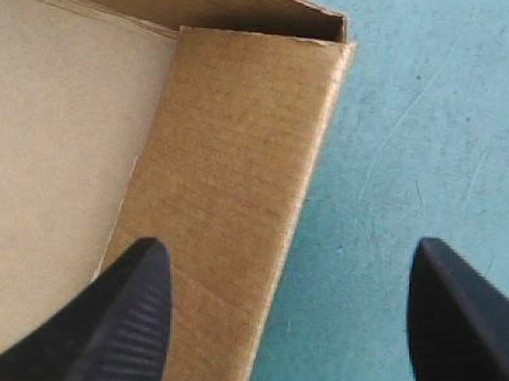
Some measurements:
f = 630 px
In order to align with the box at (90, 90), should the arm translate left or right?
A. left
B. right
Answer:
A.
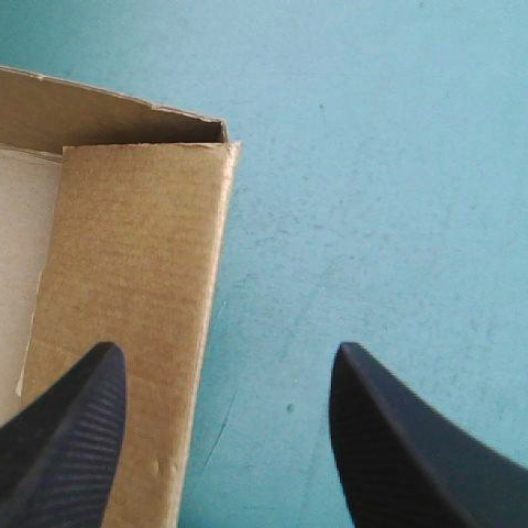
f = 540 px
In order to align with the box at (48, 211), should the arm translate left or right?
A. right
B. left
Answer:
B.
